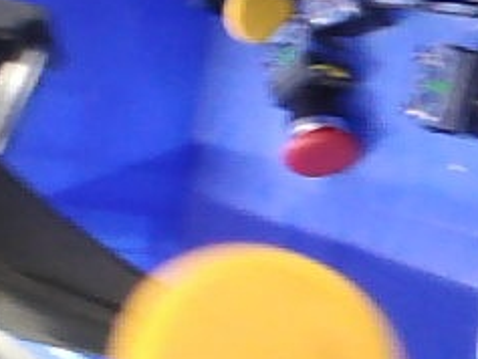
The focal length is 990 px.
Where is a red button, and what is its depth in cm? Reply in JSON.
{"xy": [323, 150], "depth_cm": 47.6}
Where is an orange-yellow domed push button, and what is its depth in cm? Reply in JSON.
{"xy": [257, 355], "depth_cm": 14.3}
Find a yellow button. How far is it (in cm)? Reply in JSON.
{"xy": [257, 13], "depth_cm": 52.8}
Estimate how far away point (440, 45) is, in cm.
41.9
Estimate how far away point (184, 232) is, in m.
0.623
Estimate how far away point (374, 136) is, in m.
0.481
